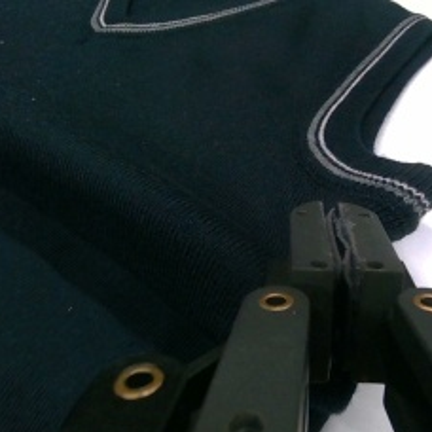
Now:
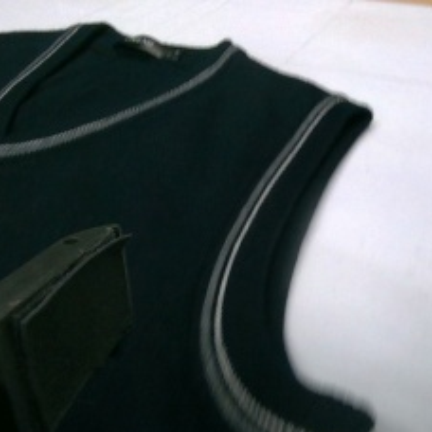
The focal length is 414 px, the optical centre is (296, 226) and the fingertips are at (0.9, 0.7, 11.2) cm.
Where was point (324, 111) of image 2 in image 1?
[409, 25]
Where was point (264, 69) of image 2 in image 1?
out of view
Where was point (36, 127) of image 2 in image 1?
[153, 13]
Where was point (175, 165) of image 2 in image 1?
[276, 54]
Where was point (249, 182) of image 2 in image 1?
[342, 72]
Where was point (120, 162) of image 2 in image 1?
[227, 47]
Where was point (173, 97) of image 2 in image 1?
[271, 2]
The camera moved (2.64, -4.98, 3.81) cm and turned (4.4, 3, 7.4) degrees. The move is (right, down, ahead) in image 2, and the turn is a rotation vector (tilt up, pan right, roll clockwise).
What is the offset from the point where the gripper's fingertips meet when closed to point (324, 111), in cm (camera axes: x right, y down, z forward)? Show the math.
In image 1: (409, 25)
Lens distortion: small
Without the rotation = (409, 25) rotated by (-4.4, -3, -7.4) degrees = (359, 54)
Parallax in y = 54 − 111 = -57 px
Pixels from centre = 54 − 226 = -172 px
Depth = (focal length × move down − pixels from centre × move ahead) ÷ parallax = (414 × (-4.98) − (-172) × 3.81) ÷ (-57) = (-2061.72 − (-655.32)) ÷ (-57) = -1406.4 ÷ (-57) = 24.7 cm
Right of the camera = (x − centre x) × depth ÷ focal length = (324 − 296) × 24.7 ÷ 414 = 1.7 cm
Down from the camera = (y − centre y) × depth ÷ focal length = (111 − 226) × 24.7 ÷ 414 = -6.9 cm
Offset = (right, down, depth) − fingertips = (1.7, -6.9, 24.7) − (0.9, 0.7, 11.2) = (0.8, -7.6, 13.5) cm
Between the fingers? no
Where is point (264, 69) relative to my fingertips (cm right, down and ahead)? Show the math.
In image 1: out of view, so can't triangulate
Depth ≈ 28.6 cm
Right of the camera ≈ -2.3 cm
Down from the camera ≈ -11.0 cm
Offset = (right, down, depth) − fingertips = (-2.3, -11.0, 28.6) − (0.9, 0.7, 11.2) = (-3.2, -11.7, 17.4) cm
Between the fingers? no
